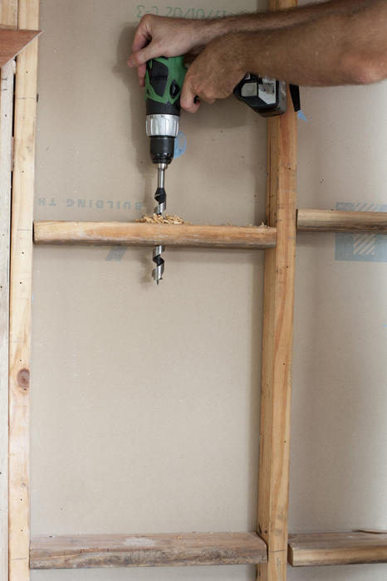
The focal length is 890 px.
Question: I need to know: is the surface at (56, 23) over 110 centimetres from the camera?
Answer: yep

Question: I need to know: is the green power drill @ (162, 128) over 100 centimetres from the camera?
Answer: yep

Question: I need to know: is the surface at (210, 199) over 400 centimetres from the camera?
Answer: nope

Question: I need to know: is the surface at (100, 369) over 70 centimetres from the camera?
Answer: yep

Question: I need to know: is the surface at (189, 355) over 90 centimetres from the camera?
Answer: yep

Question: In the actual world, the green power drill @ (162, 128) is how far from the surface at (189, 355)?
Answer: 41.1 centimetres

